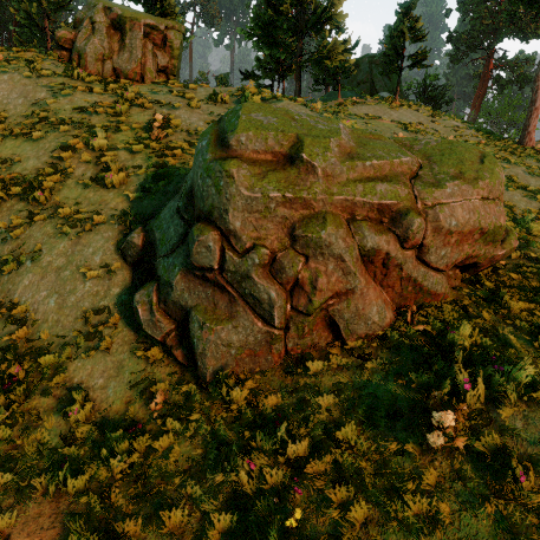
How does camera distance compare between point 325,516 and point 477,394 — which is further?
point 477,394

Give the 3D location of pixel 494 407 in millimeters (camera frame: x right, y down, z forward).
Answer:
(2683, 1618, 5159)

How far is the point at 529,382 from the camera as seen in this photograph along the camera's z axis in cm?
517

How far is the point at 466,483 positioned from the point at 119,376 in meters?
4.68

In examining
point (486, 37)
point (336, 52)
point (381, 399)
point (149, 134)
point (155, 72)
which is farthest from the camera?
point (486, 37)

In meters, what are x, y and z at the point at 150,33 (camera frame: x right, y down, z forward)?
(-4.32, -8.58, 12.46)

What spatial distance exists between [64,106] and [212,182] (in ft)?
24.7

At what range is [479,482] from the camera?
4.70 m

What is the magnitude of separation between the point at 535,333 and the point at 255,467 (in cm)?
444

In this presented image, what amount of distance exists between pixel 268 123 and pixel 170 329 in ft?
11.3

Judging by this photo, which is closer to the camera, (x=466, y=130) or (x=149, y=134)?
(x=149, y=134)

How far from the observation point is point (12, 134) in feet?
28.7

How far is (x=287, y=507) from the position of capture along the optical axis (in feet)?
15.3

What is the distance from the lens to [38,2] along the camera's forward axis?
32606 mm

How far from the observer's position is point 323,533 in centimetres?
447

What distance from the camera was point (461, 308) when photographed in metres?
6.32

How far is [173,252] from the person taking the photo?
584cm

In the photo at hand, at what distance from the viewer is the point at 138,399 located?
5.72 meters

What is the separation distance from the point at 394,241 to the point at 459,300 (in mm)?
1874

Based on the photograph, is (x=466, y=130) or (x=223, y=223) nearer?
(x=223, y=223)

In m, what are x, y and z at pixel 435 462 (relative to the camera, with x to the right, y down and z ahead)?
(1.86, 2.17, 4.88)

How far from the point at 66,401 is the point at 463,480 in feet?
17.0

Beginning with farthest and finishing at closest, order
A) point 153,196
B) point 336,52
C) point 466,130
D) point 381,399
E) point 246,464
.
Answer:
point 466,130
point 336,52
point 153,196
point 381,399
point 246,464
